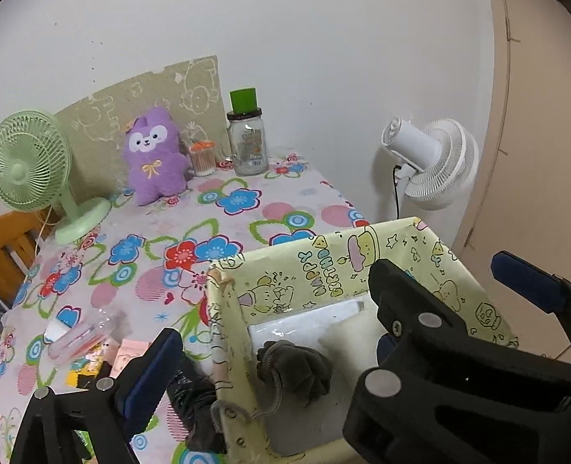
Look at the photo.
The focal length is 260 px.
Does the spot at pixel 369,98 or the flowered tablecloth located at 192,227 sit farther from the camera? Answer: spot at pixel 369,98
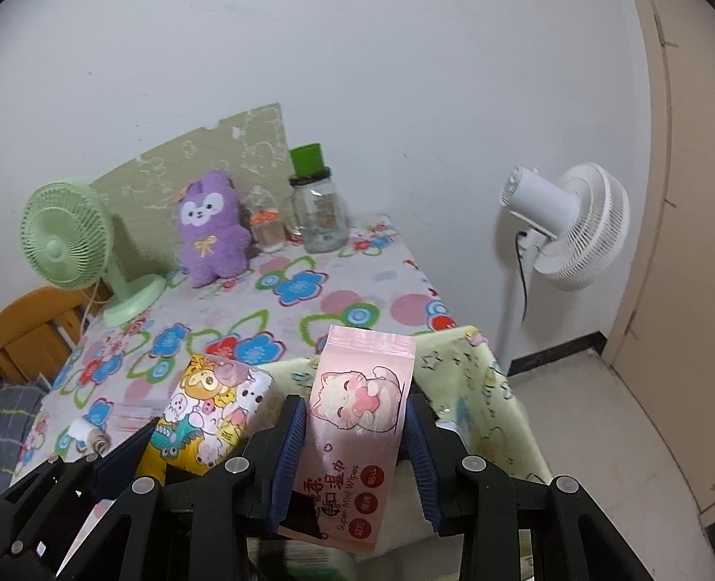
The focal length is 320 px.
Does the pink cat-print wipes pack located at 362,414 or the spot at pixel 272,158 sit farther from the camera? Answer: spot at pixel 272,158
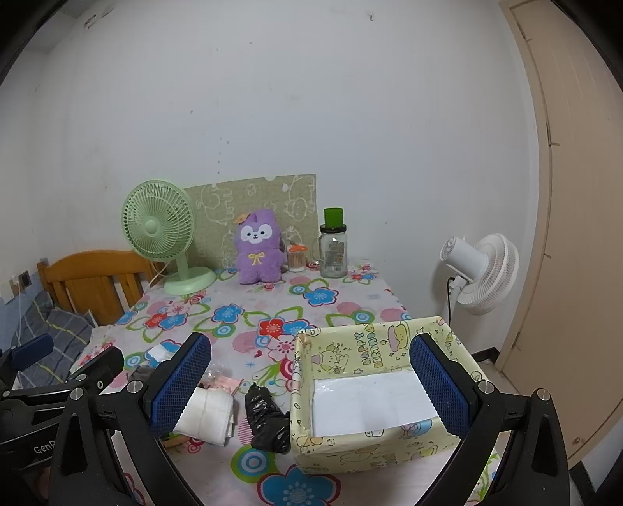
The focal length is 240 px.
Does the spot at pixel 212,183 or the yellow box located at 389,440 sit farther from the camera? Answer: spot at pixel 212,183
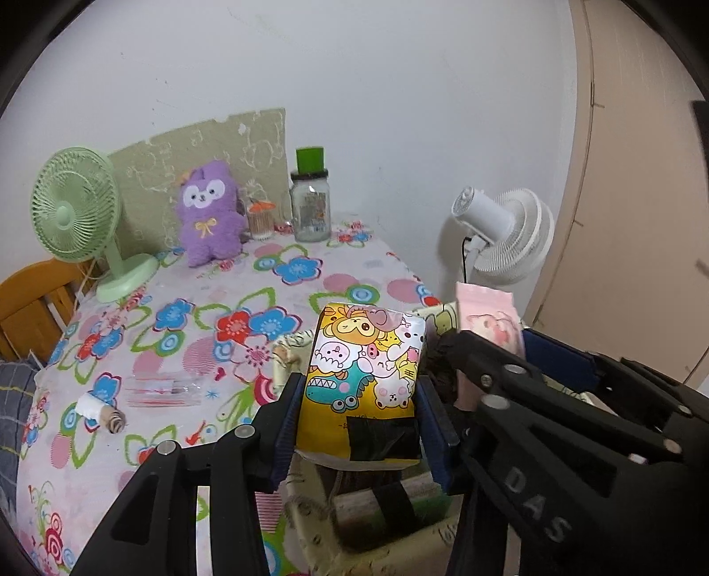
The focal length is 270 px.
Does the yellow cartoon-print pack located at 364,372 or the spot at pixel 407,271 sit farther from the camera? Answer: spot at pixel 407,271
